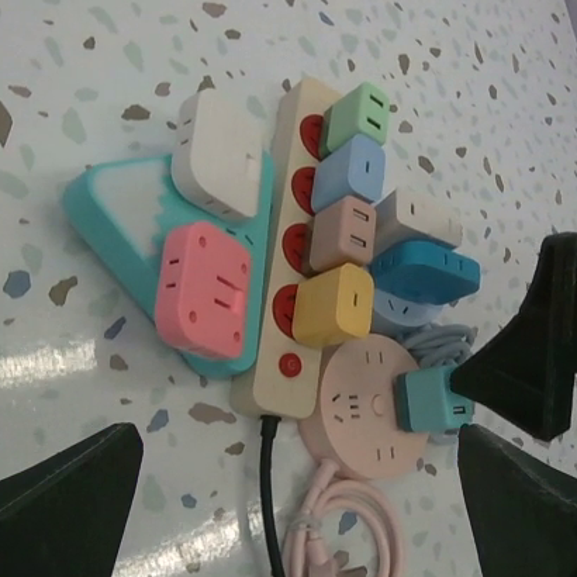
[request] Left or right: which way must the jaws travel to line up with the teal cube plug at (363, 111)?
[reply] Right.
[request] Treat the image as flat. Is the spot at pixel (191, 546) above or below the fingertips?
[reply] Below.
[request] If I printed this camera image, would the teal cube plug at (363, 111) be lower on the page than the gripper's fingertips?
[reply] No.
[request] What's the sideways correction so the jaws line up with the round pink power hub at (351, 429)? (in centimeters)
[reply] Right by 2.5 cm.
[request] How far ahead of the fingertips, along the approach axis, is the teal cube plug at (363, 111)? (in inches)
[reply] 10.4 in.
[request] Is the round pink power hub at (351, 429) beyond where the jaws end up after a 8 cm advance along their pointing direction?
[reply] Yes.
